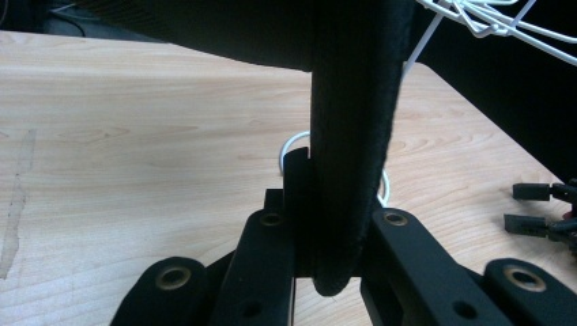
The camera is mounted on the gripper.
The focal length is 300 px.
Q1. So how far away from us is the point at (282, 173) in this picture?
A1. Around 32.9 cm.

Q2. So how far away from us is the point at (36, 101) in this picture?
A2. Around 30.4 cm.

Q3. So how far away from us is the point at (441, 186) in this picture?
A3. Around 39.5 cm.

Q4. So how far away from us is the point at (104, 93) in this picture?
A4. Around 34.0 cm.

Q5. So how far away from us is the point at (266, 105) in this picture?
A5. Around 41.1 cm.

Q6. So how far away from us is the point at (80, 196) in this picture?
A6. Around 24.9 cm.

